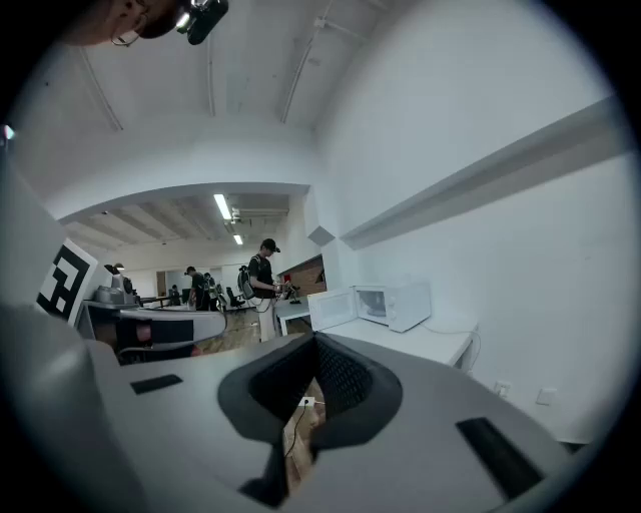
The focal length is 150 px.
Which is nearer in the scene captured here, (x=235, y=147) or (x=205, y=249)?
(x=235, y=147)

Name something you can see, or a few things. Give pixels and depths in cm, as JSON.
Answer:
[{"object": "microwave", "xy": [396, 305], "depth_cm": 72.6}]

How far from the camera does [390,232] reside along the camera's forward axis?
1.11 metres

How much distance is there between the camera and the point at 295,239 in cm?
304.7

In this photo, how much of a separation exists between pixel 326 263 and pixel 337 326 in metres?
0.88

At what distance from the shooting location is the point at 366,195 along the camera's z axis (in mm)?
1081

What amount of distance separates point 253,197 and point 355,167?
2808mm

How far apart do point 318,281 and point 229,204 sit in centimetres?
279.4

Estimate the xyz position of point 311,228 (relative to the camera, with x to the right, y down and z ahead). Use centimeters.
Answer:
(-8.4, -30.9, 165.9)

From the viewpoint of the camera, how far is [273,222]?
4.61m

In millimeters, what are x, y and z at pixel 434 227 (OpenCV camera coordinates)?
(696, -175, 784)

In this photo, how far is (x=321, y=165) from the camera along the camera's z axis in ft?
5.47

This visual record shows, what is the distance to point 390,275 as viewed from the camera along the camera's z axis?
1141 mm

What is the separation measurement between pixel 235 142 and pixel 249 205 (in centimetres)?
228.6

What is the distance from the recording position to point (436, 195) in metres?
0.74

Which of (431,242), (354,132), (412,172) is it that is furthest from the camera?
(354,132)

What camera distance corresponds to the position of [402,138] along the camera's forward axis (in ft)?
2.30

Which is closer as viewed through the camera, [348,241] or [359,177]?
[359,177]
